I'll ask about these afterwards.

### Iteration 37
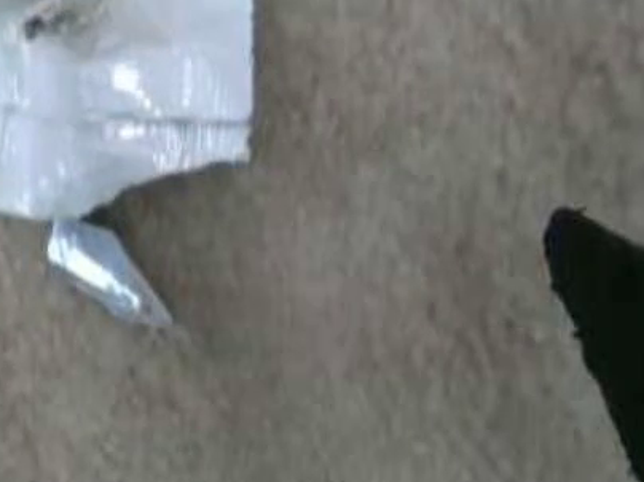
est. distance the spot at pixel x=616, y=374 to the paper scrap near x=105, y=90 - 10.2 cm.

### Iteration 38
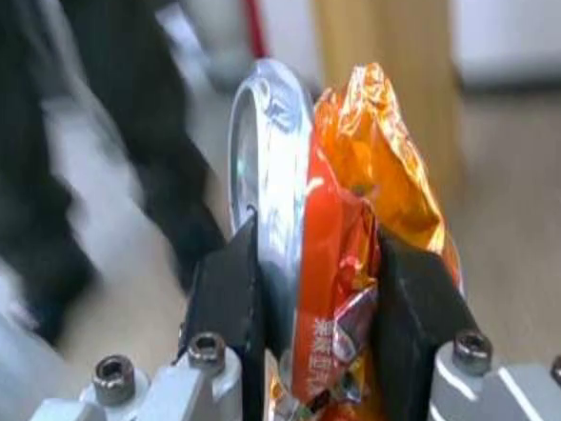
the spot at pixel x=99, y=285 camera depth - 93.7 cm.
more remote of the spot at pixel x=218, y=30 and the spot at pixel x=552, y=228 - The spot at pixel x=218, y=30.

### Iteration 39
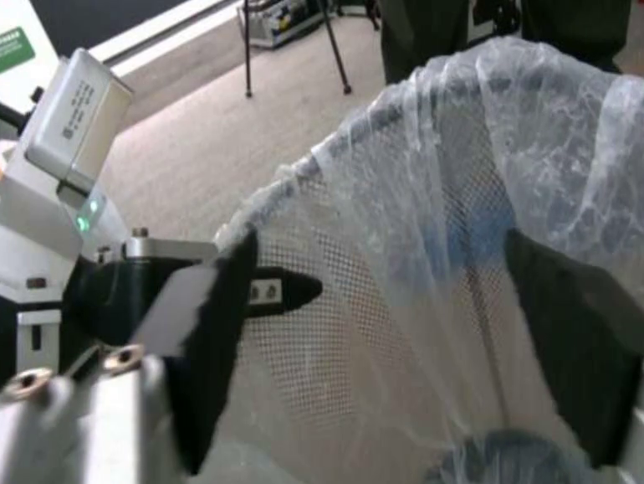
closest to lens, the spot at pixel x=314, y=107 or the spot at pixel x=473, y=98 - The spot at pixel x=473, y=98.
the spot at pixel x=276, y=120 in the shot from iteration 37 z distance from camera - 15.7 cm.
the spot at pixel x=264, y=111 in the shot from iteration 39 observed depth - 160.7 cm.
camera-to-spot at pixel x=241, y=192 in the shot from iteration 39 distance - 118.0 cm.
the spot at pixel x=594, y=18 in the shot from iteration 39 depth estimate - 54.8 cm.
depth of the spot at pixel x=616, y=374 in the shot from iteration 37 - 11.5 cm.
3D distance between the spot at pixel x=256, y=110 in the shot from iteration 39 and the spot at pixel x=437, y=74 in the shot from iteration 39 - 152.3 cm.
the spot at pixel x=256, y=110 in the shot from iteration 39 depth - 165.6 cm.
